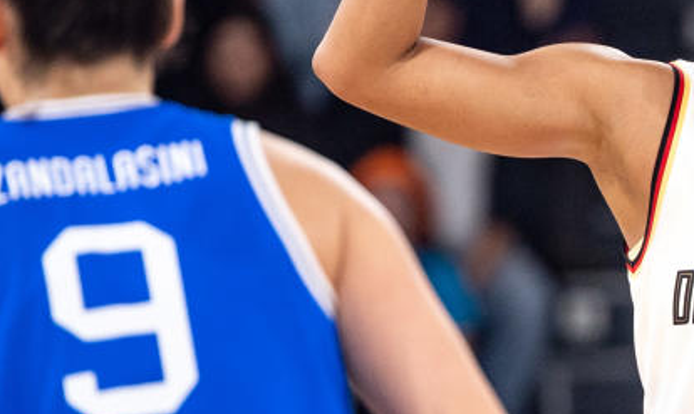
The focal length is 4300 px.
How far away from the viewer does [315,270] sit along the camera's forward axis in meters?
5.60

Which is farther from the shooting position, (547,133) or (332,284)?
(547,133)

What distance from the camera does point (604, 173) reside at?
751cm

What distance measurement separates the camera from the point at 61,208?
5.56 metres

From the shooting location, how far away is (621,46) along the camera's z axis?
19189mm

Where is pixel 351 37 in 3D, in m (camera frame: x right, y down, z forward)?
(0.01, -0.28, 7.17)

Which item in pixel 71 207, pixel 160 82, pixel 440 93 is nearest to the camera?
pixel 71 207

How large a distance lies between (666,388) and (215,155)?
173 cm

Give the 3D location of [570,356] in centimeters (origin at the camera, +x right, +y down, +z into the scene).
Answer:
(98, 65, 1876)

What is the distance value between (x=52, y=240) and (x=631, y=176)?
6.86 feet

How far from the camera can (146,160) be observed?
5.66 meters

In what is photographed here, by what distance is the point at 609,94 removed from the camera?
7.41 metres

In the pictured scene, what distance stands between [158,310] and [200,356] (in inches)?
3.1

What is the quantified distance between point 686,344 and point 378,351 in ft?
5.09

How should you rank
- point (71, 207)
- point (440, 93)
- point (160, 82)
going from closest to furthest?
point (71, 207)
point (440, 93)
point (160, 82)

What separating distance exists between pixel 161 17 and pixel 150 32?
0.04 meters

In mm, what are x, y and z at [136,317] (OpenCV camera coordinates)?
(-266, 140, 5447)

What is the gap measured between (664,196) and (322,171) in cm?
167

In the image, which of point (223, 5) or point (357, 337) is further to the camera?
point (223, 5)

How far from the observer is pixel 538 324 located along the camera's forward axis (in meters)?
17.0

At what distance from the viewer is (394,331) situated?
5631 millimetres

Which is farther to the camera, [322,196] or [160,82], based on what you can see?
[160,82]

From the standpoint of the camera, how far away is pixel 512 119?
727 centimetres
